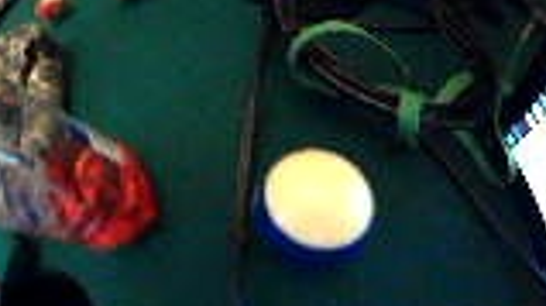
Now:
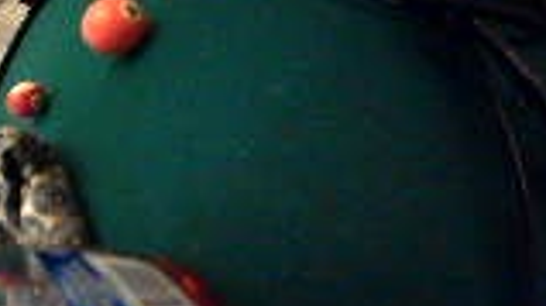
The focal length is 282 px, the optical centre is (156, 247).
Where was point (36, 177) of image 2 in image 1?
[44, 60]
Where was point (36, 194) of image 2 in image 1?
[41, 69]
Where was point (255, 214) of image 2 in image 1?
[148, 97]
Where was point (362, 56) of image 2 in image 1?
[233, 29]
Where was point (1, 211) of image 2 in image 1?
[17, 74]
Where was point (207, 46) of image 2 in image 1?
[171, 7]
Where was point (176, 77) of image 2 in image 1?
[148, 21]
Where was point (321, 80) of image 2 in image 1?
[206, 38]
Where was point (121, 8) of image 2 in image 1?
out of view
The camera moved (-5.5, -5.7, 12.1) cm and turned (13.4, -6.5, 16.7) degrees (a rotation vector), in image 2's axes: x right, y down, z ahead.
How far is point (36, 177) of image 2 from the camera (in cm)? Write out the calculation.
Match in image 1: (44, 60)
Lens distortion: too large to triangulate
Depth by eye ≈ 19.5 cm
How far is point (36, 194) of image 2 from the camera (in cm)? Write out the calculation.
Match in image 1: (41, 69)
Lens distortion: too large to triangulate
Depth by eye ≈ 18.8 cm
